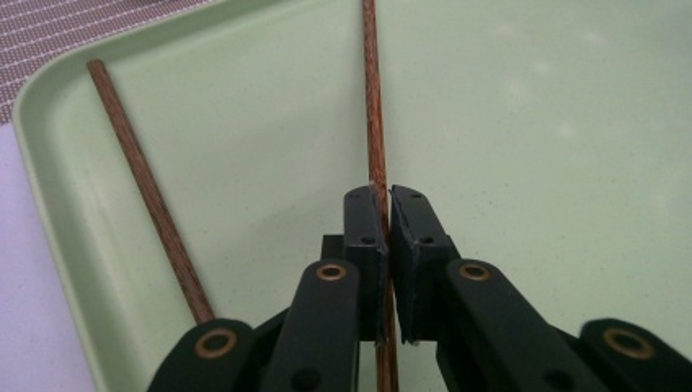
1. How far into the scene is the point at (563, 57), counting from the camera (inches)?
8 in
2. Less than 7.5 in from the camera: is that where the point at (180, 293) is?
Yes
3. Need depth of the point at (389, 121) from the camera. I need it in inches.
7 in
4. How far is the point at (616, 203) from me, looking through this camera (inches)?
6 in
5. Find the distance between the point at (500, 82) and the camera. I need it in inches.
7 in
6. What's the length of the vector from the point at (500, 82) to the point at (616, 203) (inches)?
3 in
